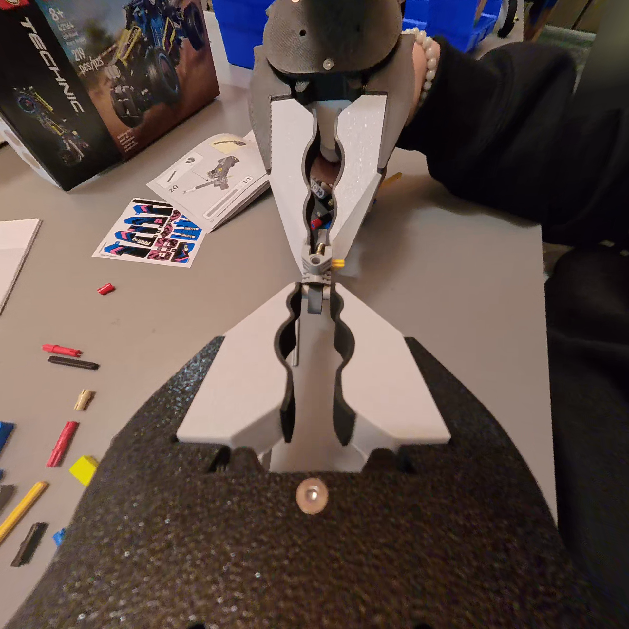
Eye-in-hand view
Work out how far the grey table at (425,306) is from the camera's viewpoint.
=> ~218 mm
Work out how far point (129,142) is from the camera's viewpoint.
=> ~289 mm
Work out how far point (159,402) is from the camera's viewpoint.
=> ~72 mm
